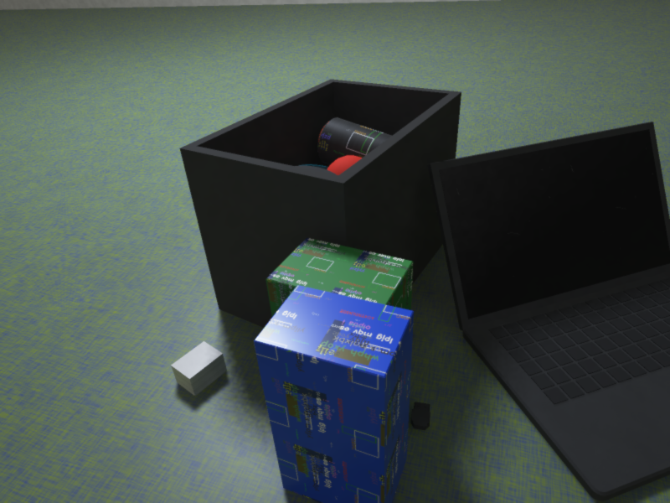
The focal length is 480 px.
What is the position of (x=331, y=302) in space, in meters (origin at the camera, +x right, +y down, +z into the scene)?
(-0.003, 0.037, 0.346)

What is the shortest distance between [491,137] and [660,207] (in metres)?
0.511

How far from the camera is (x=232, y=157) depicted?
47.2 centimetres

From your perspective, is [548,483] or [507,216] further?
[507,216]

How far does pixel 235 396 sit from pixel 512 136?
2.845 feet

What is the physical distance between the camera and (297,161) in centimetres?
66.9

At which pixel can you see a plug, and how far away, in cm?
(420,416), 45.7 cm

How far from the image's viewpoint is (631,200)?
1.977ft

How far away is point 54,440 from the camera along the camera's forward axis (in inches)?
18.39

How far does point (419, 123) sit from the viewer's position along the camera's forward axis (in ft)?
1.720

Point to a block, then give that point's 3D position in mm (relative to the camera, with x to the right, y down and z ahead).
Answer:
[199, 368], at (-142, 123, 500)

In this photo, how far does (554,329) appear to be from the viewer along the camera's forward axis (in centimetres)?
53.9

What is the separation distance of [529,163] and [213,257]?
0.392 meters

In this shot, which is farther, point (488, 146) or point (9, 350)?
point (488, 146)

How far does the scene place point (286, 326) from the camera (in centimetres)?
32.7

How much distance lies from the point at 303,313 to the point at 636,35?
2.198 m

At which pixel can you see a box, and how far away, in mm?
[337,395], 312 mm

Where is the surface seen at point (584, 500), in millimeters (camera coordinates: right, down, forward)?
(204, 204, 391)

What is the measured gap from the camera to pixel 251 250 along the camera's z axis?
1.714 feet

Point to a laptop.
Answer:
[569, 292]

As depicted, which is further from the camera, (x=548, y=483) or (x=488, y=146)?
(x=488, y=146)
